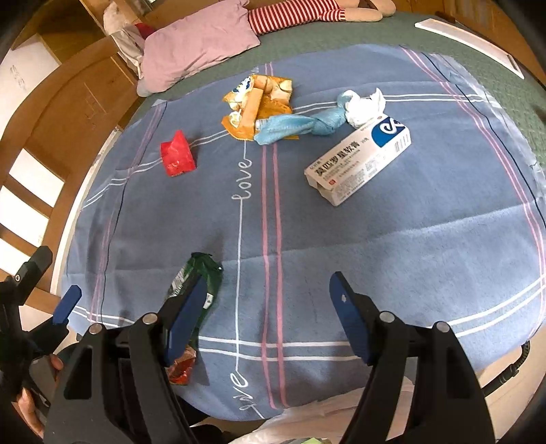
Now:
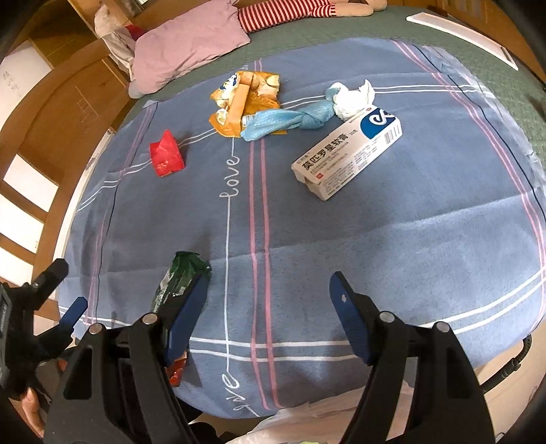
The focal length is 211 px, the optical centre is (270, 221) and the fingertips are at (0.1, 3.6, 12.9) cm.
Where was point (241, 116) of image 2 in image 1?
[255, 120]
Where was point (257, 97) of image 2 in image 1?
[270, 101]
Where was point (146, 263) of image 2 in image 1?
[154, 262]
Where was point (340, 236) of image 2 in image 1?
[350, 241]
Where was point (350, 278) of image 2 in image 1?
[357, 282]
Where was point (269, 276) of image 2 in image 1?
[281, 278]
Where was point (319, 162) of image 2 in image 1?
[332, 168]
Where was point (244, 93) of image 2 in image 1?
[257, 97]
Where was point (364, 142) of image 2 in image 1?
[374, 150]
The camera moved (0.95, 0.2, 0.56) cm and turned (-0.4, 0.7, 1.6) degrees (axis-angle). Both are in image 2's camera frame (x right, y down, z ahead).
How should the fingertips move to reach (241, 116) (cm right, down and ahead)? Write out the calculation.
Same point in image 1: (255, 120)
Lens distortion: small
Corrected for the turn = (255, 120) rotated by (0.4, -0.7, -1.6) degrees = (250, 119)
Disparity in x = 250 - 241 = 9 px, too small to triangulate
Depth ≈ 23.7 cm
Right of the camera ≈ -3.5 cm
Down from the camera ≈ -13.0 cm
Offset = (right, down, depth) - fingertips = (-3.5, -13.0, 23.7) - (0.1, 3.6, 12.9) = (-3.6, -16.6, 10.8) cm
Between the fingers? no
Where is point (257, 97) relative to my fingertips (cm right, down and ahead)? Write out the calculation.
Same point in image 1: (270, 101)
Lens distortion: too large to triangulate
Depth ≈ 24.6 cm
Right of the camera ≈ -1.8 cm
Down from the camera ≈ -16.7 cm
Offset = (right, down, depth) - fingertips = (-1.8, -16.7, 24.6) - (0.1, 3.6, 12.9) = (-1.9, -20.3, 11.7) cm
Between the fingers? no
